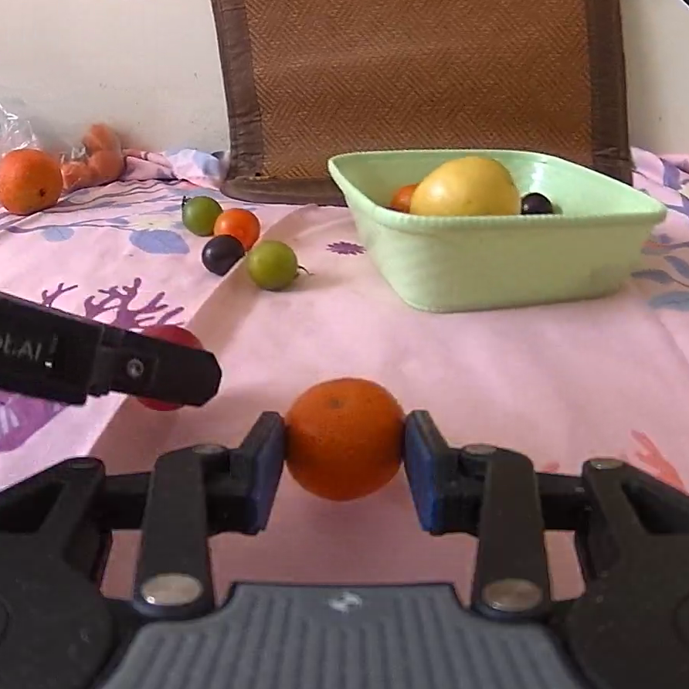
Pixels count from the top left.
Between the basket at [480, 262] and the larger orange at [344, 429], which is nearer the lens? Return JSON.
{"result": "larger orange"}
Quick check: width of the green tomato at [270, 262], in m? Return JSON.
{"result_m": 0.028}
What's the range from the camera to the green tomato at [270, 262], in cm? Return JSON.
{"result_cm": 30.3}
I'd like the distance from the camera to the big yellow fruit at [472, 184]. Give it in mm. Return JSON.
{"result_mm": 303}
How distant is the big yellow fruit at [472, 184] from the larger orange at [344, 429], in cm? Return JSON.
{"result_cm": 20.4}
